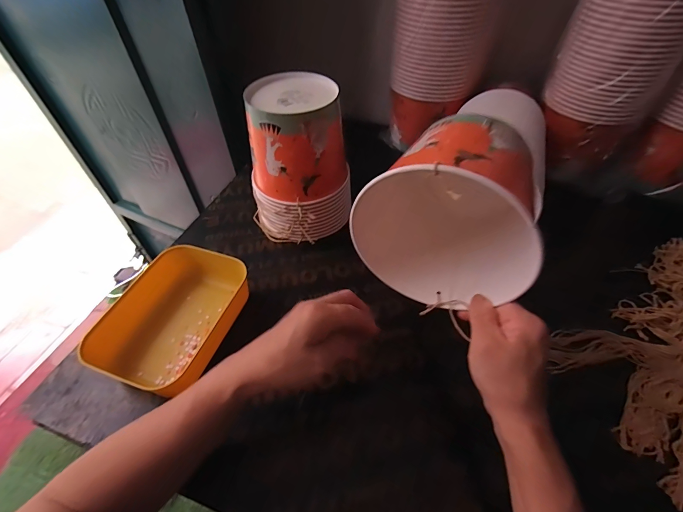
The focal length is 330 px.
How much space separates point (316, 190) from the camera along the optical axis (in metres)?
0.502

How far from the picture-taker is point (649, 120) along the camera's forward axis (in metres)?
0.557

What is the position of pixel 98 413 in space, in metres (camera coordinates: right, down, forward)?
(-0.286, 0.185, 0.389)

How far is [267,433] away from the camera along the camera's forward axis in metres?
0.375

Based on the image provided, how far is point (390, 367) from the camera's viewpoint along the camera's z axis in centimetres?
41.5

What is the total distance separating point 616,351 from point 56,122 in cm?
142.2

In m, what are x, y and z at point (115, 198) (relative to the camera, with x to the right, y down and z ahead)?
(-0.820, -0.209, 1.197)

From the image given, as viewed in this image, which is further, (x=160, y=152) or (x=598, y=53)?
(x=160, y=152)

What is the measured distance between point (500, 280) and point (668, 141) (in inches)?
20.92

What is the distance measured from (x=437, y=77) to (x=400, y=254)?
1.328 ft

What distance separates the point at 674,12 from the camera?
1.421 feet

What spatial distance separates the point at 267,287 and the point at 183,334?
0.421ft

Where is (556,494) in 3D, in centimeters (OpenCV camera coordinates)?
(15.4, 17.1, 23.7)

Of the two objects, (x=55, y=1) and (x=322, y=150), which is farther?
(x=55, y=1)

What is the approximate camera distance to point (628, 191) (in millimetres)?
602

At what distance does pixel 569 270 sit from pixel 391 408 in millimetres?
510

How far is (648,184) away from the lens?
60.0cm

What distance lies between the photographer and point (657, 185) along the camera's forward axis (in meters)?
0.596

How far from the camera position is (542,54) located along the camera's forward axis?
59.9 centimetres

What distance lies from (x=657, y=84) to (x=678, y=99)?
47mm

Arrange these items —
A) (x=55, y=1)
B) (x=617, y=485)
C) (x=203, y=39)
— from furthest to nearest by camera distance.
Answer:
(x=55, y=1), (x=203, y=39), (x=617, y=485)

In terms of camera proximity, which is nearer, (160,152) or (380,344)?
(380,344)

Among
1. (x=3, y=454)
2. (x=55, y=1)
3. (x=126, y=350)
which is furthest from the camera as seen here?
(x=3, y=454)
